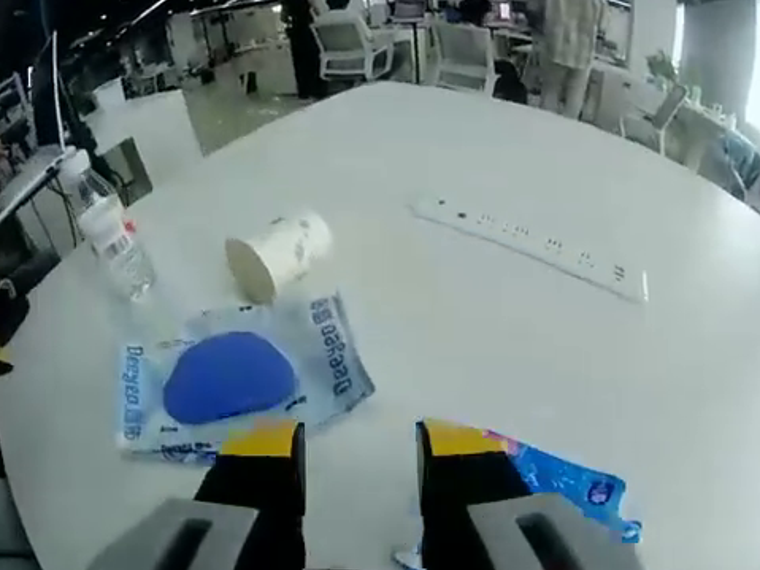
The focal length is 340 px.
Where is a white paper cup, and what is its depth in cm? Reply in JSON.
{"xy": [276, 258], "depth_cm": 26.1}
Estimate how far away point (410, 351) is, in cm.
25.3
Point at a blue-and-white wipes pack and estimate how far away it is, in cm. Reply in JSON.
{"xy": [308, 329], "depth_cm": 25.5}
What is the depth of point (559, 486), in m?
0.155
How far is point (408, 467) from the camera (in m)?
0.190
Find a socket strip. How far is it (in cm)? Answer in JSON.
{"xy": [625, 280], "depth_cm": 27.9}
